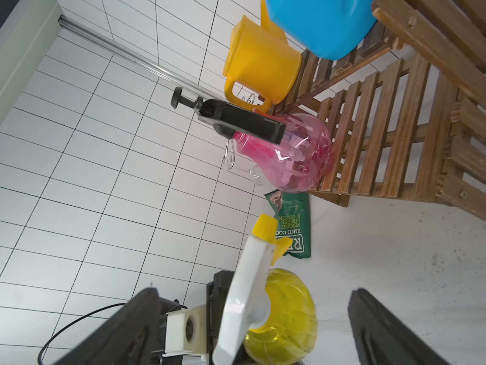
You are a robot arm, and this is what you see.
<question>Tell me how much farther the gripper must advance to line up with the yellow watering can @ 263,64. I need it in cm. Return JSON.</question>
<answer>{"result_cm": 33.2}</answer>
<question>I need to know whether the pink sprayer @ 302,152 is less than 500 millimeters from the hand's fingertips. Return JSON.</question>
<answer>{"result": true}</answer>
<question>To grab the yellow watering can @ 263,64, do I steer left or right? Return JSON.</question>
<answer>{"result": "right"}</answer>
